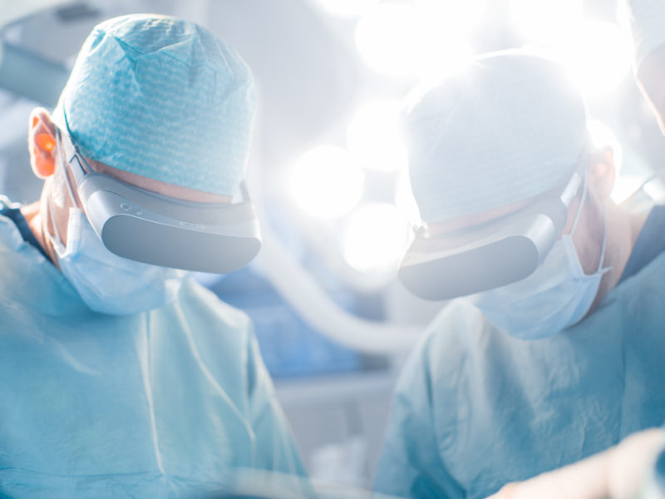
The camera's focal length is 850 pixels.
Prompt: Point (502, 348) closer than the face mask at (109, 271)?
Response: no

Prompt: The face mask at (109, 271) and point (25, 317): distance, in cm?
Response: approx. 9.5cm

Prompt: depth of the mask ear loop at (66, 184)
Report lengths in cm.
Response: approx. 81.4cm

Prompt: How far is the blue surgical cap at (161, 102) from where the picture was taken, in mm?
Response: approx. 810mm

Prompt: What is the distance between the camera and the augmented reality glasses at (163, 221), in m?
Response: approx. 0.766m

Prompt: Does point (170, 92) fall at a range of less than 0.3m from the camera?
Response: no

